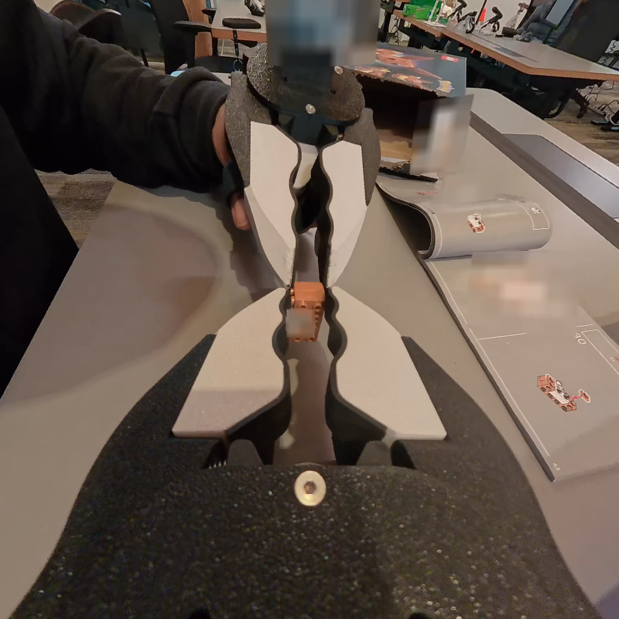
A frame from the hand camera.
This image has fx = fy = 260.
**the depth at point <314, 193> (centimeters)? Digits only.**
18.4

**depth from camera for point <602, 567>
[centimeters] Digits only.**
13.4

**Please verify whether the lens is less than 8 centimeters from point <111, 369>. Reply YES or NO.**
NO.

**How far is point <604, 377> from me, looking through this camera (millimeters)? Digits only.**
198

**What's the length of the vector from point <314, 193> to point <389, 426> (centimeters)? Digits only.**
16.4

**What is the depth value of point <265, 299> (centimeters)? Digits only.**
11.4

